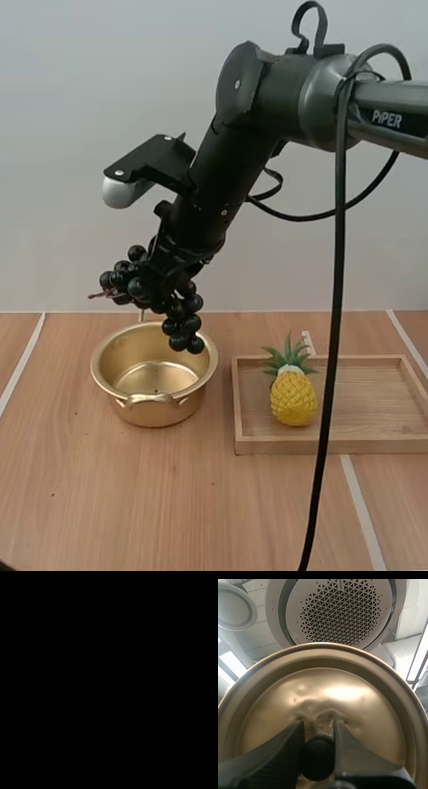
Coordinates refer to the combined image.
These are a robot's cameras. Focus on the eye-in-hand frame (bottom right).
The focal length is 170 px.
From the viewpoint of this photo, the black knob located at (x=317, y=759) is 115mm away.
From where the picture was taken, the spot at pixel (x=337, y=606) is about 1011mm away.
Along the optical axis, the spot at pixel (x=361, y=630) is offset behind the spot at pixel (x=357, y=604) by 173mm.
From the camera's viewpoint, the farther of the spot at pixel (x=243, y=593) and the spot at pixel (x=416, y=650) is the spot at pixel (x=416, y=650).
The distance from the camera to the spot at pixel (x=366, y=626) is 1176mm.
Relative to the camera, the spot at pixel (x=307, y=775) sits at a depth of 113mm.
